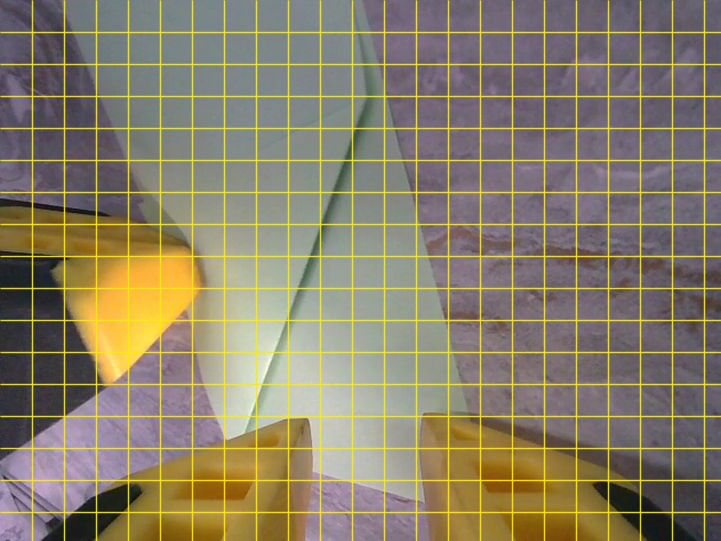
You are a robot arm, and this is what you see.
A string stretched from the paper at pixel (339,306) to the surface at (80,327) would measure 6.4 centimeters.
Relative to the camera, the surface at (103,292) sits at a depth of 10.9 centimeters.
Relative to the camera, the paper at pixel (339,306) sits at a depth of 10.8 centimeters.
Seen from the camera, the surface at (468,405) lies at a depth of 9.5 centimeters.
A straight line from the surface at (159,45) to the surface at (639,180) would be 11.9 centimeters long.
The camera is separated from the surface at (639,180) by 6.4 centimeters.
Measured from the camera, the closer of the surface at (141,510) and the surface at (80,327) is the surface at (141,510).
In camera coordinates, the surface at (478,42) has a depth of 7.1 centimeters.
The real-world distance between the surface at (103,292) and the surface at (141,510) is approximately 6.7 centimeters.
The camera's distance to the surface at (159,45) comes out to 11.7 centimeters.
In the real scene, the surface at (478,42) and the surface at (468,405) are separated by 7.0 centimeters, point to point.
